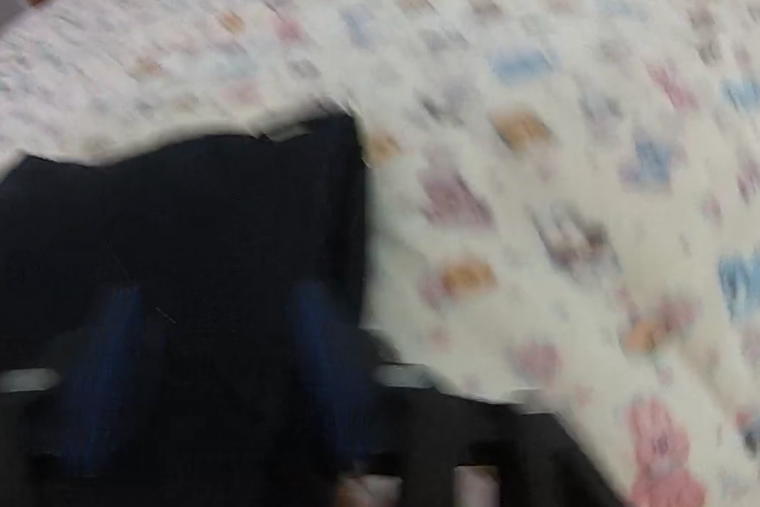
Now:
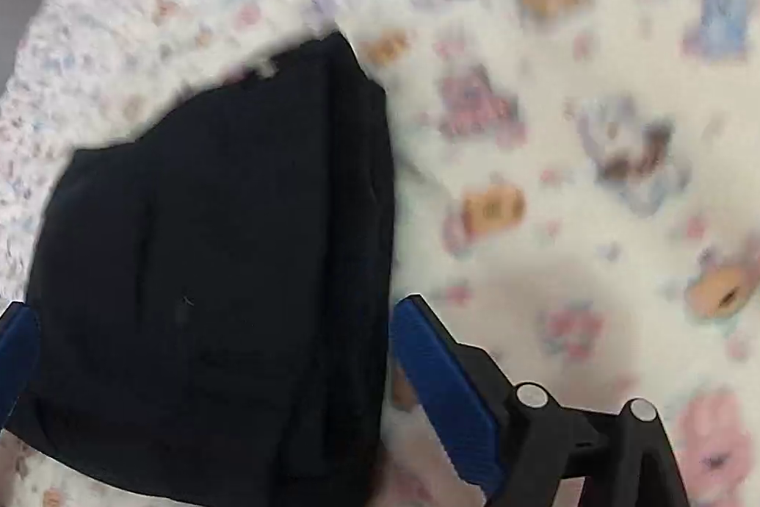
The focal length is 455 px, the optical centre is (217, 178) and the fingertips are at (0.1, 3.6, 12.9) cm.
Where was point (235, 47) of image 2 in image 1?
[226, 118]
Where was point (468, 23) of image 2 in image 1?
[452, 141]
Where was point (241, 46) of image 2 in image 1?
[233, 119]
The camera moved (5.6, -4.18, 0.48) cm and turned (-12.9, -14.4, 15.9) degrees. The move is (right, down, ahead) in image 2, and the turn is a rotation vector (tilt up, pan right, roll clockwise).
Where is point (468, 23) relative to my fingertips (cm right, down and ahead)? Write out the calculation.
Match in image 1: (452, 141)
Lens distortion: noticeable, but triangulation still works here
Without the rotation = (452, 141) rotated by (12.9, 14.4, -15.9) degrees = (604, -84)
Shift in x = 604 - 468 = 136 px
Pixels from centre = 604 - 217 = 387 px
Depth = (focal length × move right - pixels from centre × move ahead) / shift = (455 × 5.6 - 387 × 0.48) / 136 = (2548 - 185.76) / 136 = 2362.24 / 136 = 17.4 cm
Right of the camera ≈ 11.3 cm
Down from the camera ≈ -7.0 cm
Offset = (right, down, depth) - fingertips = (11.3, -7.0, 17.4) - (0.1, 3.6, 12.9) = (11.2, -10.6, 4.5) cm
Between the fingers? no
